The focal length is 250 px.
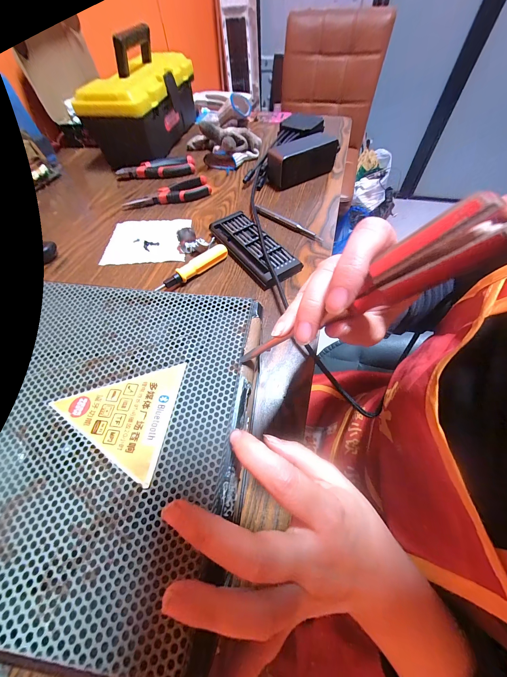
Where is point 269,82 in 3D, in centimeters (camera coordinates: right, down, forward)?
(8.1, -129.3, 125.5)

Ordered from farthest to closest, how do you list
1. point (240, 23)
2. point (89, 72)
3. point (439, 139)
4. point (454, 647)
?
point (439, 139)
point (240, 23)
point (89, 72)
point (454, 647)

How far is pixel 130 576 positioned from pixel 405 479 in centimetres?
20.1

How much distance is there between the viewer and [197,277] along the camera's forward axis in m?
0.351

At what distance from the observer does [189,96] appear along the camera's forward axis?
625 millimetres

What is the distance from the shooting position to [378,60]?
0.841m

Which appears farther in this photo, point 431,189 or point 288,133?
point 431,189

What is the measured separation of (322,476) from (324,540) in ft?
0.144

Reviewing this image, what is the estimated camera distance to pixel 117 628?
0.328 ft

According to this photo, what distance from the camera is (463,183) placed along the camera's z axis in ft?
5.663

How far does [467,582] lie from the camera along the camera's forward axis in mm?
149

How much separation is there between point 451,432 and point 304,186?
455 millimetres

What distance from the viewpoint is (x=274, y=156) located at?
1.467 feet

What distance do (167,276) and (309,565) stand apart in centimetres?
34.3

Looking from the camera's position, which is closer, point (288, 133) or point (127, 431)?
point (127, 431)

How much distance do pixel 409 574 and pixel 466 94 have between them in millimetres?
1971

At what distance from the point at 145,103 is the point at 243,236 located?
0.355m

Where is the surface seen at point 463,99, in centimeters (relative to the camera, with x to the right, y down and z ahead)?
(104.6, -119.2, 123.6)

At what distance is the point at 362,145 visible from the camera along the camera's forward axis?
1.264 meters

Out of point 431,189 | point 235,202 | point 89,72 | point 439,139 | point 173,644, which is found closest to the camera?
point 173,644

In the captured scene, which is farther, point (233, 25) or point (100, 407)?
point (233, 25)

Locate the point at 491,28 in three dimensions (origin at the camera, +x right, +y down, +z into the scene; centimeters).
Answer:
(95.4, -123.9, 99.2)

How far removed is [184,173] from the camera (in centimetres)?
50.1
